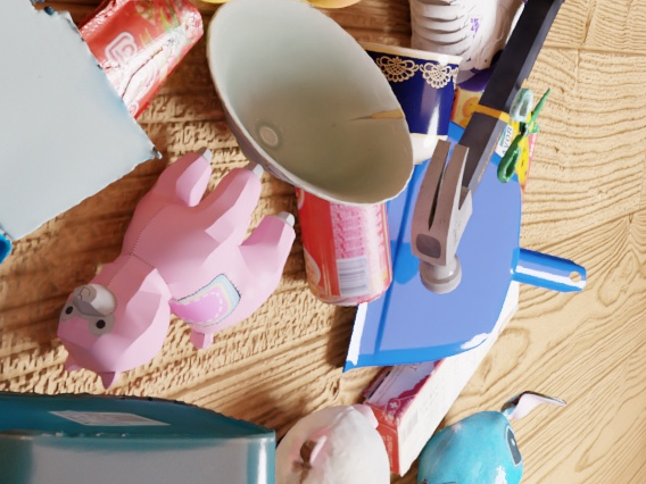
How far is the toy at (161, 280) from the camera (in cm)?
63.0
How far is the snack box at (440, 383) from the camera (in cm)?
102.5
